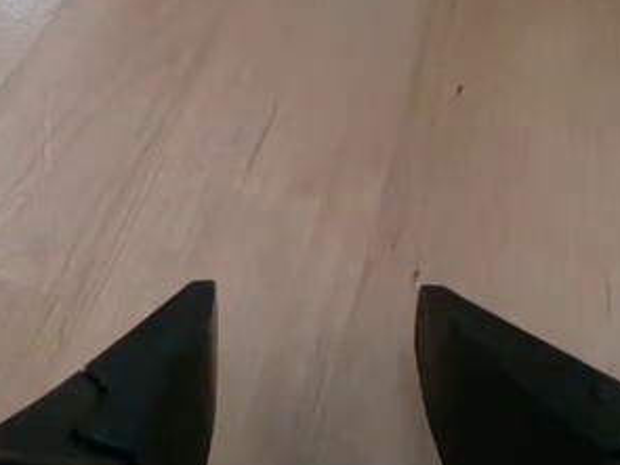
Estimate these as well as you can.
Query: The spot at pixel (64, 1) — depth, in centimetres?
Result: 17.2
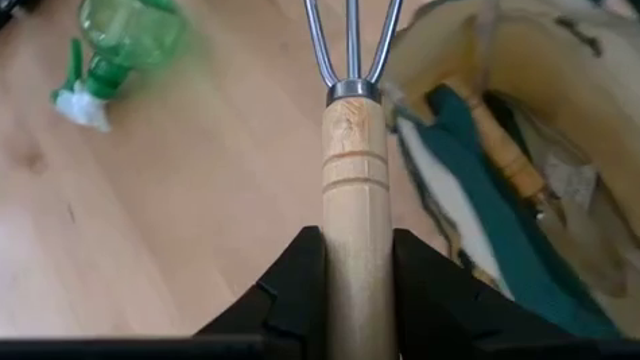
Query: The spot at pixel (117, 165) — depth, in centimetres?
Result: 42.5
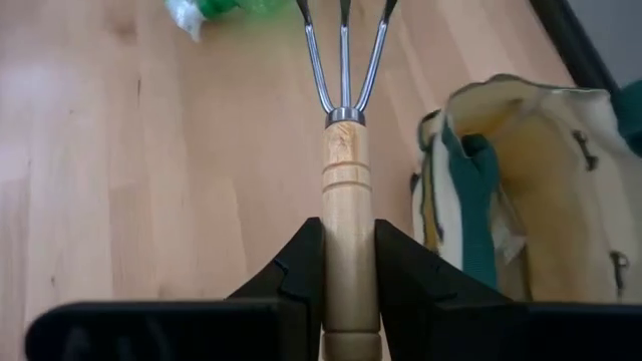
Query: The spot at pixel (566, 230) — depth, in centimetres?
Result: 23.5
